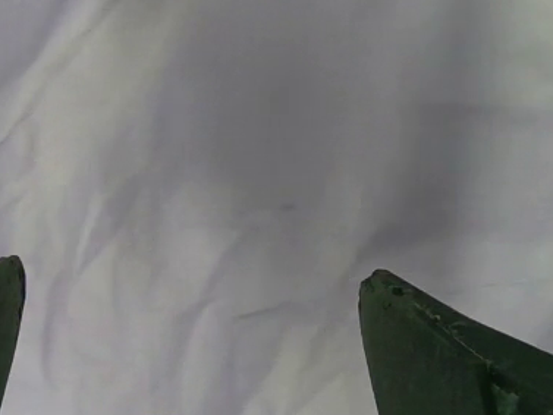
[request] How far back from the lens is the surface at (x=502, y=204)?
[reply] Estimated at 16.0 cm.
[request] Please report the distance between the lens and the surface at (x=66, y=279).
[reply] Close to 21.1 cm.
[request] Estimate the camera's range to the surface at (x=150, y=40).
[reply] It's 17.0 cm away.
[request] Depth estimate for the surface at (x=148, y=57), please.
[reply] 17.2 cm from the camera.
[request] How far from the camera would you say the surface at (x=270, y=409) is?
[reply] The surface at (x=270, y=409) sits about 19.9 cm away.
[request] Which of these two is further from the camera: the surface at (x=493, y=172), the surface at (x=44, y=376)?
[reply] The surface at (x=44, y=376), I'd say.
